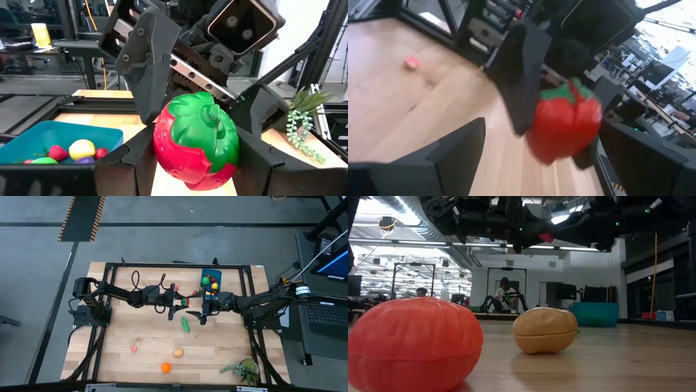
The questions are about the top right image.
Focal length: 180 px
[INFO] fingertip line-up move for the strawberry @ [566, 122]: 14 mm right, 9 mm up.
